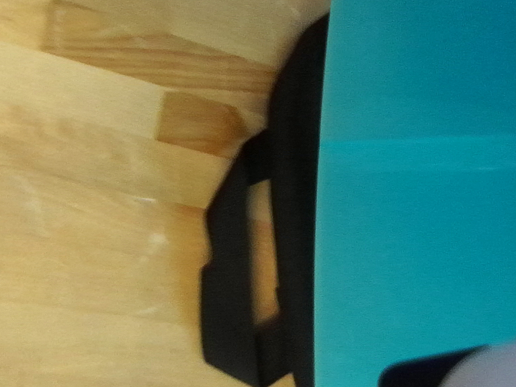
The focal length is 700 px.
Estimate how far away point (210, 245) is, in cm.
35.0
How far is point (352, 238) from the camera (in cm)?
18.1
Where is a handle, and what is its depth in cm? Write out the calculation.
Pixel: (239, 343)
Endpoints: (229, 168), (247, 383)
Apparent size = √((247 - 229)² + (383 - 168)²) = 216 px
Actual size ≈ 10.7 cm
Distance = focal length · actual size / apparent size = 700 · 10.7 / 216 = 34.7 cm
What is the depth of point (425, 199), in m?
0.175
